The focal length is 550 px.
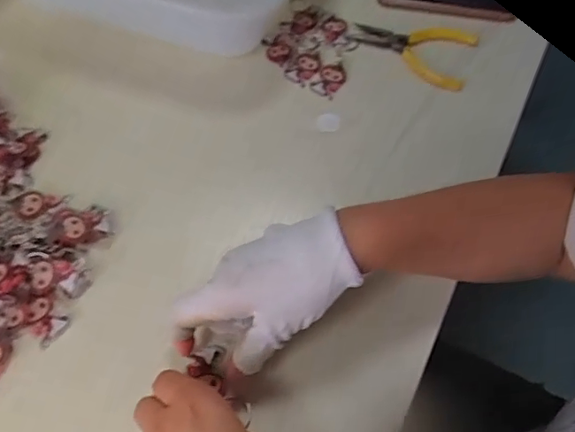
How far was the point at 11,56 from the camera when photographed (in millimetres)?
540

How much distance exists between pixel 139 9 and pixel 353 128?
0.714ft

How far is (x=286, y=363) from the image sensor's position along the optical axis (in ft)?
1.208

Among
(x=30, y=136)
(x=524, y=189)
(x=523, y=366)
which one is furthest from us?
(x=523, y=366)

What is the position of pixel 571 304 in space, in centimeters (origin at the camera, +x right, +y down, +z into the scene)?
(29.1, 9.0, 56.1)

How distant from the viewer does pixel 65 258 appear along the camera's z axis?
0.412 m

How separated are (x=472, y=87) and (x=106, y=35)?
0.344 metres

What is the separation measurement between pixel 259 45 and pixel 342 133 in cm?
13.0

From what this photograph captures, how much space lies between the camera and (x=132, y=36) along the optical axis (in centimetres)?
49.7

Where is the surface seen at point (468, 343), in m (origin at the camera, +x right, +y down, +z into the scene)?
(0.194, 0.136, 0.586)

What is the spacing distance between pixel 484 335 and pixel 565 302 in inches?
3.46

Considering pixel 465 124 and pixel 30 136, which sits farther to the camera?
pixel 465 124

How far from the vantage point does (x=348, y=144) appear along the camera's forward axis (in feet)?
1.640

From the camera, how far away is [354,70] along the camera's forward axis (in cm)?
52.6

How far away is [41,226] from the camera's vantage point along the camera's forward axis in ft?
1.355

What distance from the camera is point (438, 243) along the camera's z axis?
0.354 m

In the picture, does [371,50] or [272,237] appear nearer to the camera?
[272,237]

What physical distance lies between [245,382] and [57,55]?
1.188 feet

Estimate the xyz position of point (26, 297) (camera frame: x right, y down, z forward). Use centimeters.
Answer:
(-18.9, 5.8, 39.4)

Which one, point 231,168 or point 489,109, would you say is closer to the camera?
point 231,168

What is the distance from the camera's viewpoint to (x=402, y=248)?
346 millimetres

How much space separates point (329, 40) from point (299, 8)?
5.7 cm

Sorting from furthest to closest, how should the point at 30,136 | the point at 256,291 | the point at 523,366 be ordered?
the point at 523,366, the point at 30,136, the point at 256,291
